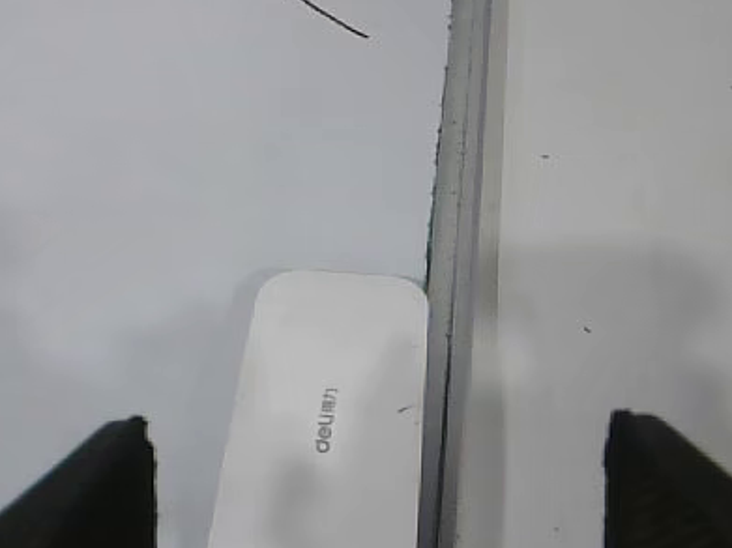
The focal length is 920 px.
EE-frame delta to the eraser: Left by 16 mm, down by 96 mm, forward by 123 mm.
fingertips to the blackboard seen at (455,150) along approach axis: 293 mm.
sideways alignment to the blackboard: Right by 40 mm.
